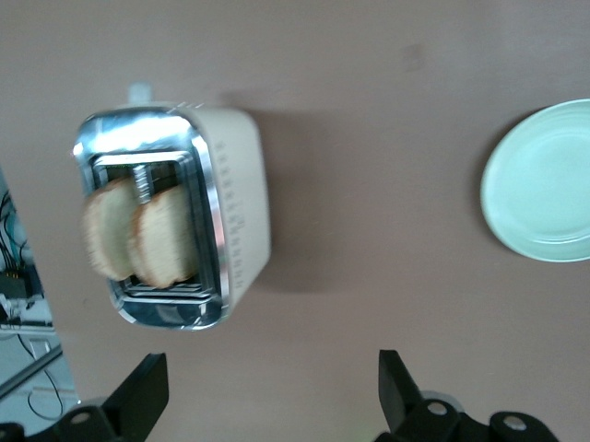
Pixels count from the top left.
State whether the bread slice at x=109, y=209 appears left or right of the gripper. Left.
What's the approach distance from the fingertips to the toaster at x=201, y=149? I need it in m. Approximately 0.190 metres.
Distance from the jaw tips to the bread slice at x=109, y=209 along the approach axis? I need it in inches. Approximately 7.8 inches.
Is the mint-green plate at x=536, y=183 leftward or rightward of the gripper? Right.
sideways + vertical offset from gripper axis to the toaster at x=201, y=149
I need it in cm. Left 8.3 centimetres, up 11.8 centimetres.
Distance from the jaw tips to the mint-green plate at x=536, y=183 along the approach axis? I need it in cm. Approximately 29.4 centimetres.
